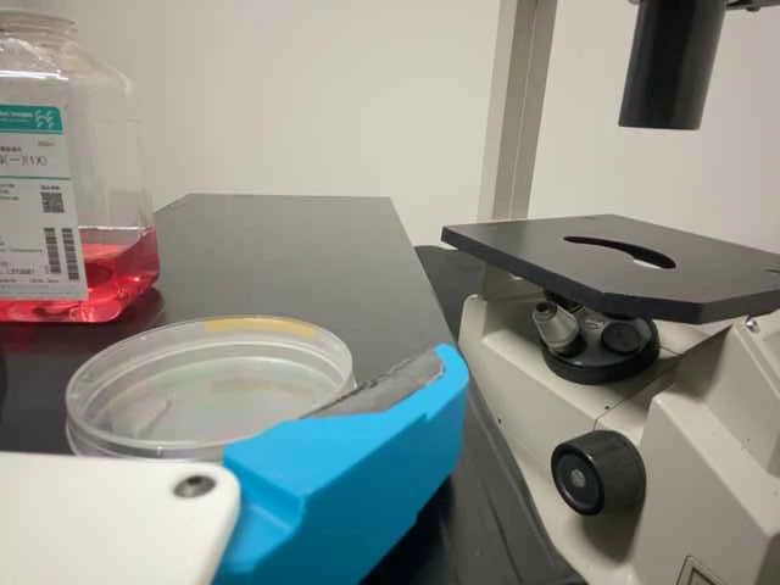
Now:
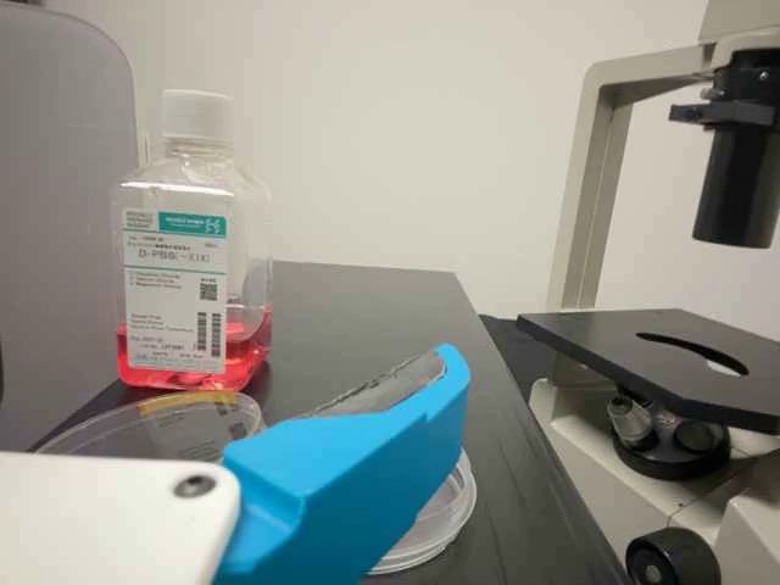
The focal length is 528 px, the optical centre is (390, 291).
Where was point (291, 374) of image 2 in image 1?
[181, 300]
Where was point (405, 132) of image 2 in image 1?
[336, 51]
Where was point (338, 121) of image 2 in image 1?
[262, 41]
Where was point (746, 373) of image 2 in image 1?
[673, 266]
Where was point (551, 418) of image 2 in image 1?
[482, 334]
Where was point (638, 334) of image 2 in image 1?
[566, 238]
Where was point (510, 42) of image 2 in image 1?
out of view
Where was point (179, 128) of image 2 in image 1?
out of view
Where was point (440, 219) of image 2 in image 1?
[381, 148]
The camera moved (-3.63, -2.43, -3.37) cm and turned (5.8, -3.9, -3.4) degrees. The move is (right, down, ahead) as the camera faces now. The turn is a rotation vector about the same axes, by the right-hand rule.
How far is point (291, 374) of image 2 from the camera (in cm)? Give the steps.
Same point in image 1: (181, 300)
Lens distortion: small
With the camera's turn undone = (181, 300) rotated by (-5.8, 3.9, 3.4) degrees = (219, 342)
Parallax in x = 219 - 291 = -72 px
Pixels from centre = 219 - 390 = -171 px
Depth = (focal length * move right - pixels from centre * move ahead) / parallax = (528 * (-3.63) - (-171) * (-3.37)) / (-72) = (-1916.64 - 576.27) / (-72) = -2492.91 / (-72) = 34.6 cm
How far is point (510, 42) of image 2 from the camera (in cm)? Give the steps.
Same point in image 1: out of view, so can't triangulate
Estimated depth: about 102.7 cm
